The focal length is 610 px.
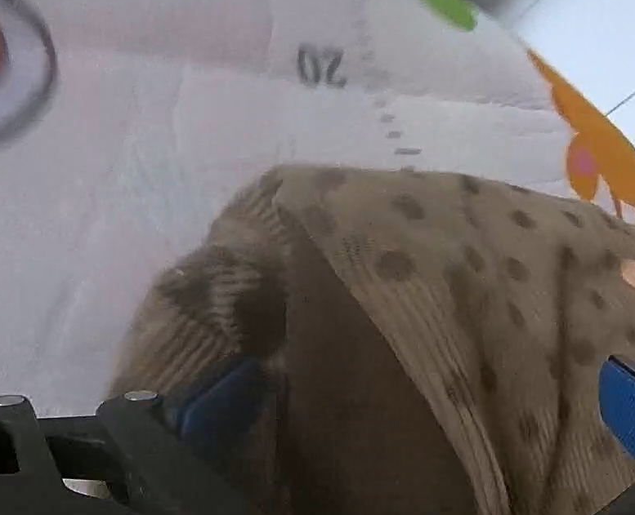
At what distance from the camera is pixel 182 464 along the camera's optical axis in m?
0.084

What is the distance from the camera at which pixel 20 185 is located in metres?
0.180

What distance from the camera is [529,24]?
1.199m

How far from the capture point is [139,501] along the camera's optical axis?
0.082 metres

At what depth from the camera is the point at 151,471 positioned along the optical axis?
0.082m

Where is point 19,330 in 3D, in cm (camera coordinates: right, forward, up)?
(-8.6, 16.0, -2.1)

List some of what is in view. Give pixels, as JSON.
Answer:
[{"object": "ruler scale", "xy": [377, 68]}]

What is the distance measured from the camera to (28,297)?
166 mm

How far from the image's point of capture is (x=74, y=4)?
0.729ft

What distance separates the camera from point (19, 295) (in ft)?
0.541
